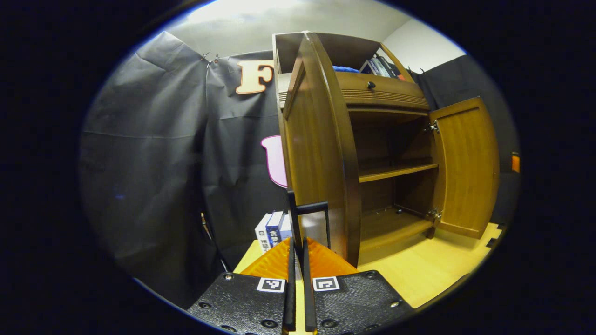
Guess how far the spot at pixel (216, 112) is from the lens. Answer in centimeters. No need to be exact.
65 cm
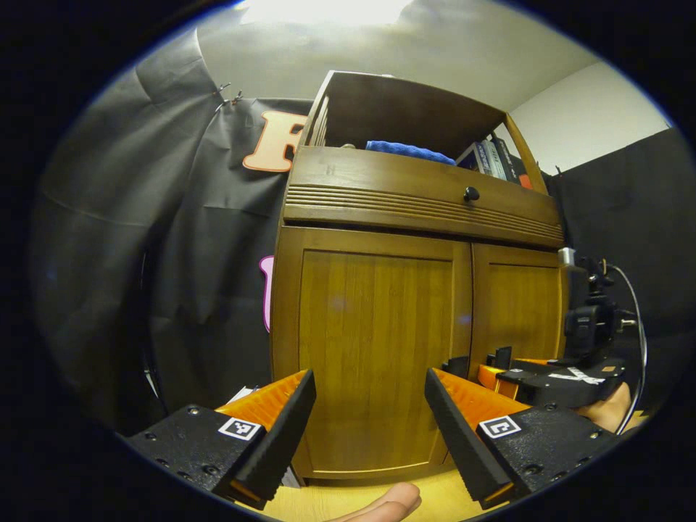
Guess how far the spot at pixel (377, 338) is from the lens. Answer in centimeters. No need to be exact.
28 cm
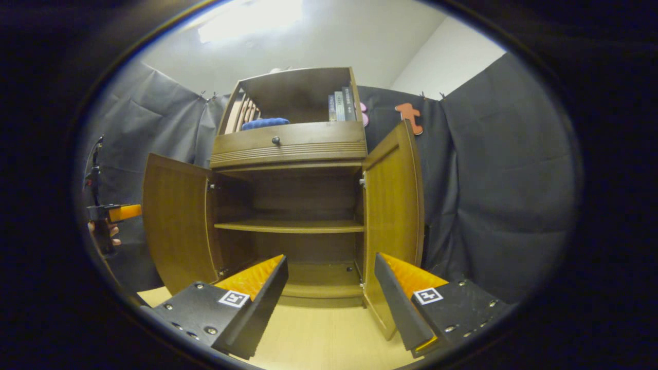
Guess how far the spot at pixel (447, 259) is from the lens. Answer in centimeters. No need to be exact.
82 cm
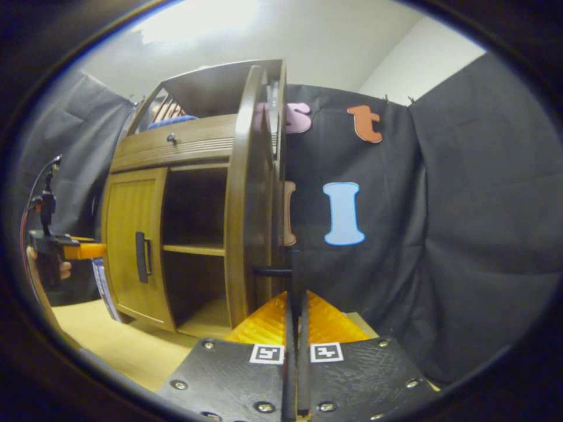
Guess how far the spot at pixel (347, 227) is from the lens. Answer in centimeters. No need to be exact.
76 cm
